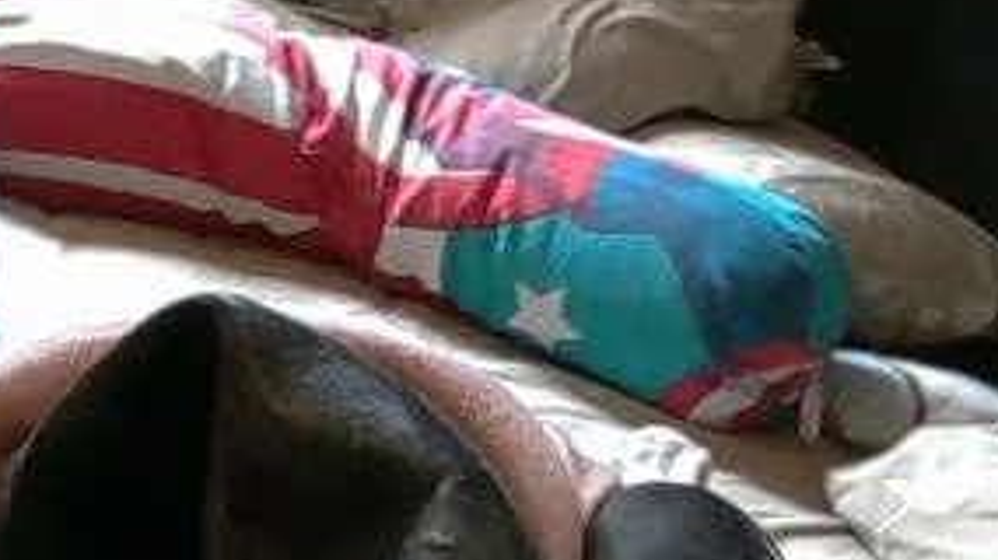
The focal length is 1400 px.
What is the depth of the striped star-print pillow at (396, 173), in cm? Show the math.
True size ~ 21.3 cm
Edge pixels: (362, 279), (433, 59)
Apparent size = sqrt((433 - 362)**2 + (279 - 59)**2) = 231 px
Distance from the camera = focal length * true size / apparent size = 1400 * 21.3 / 231 = 129.1 cm
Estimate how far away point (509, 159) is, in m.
1.19
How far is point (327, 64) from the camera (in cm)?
126.8
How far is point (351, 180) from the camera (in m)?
1.25
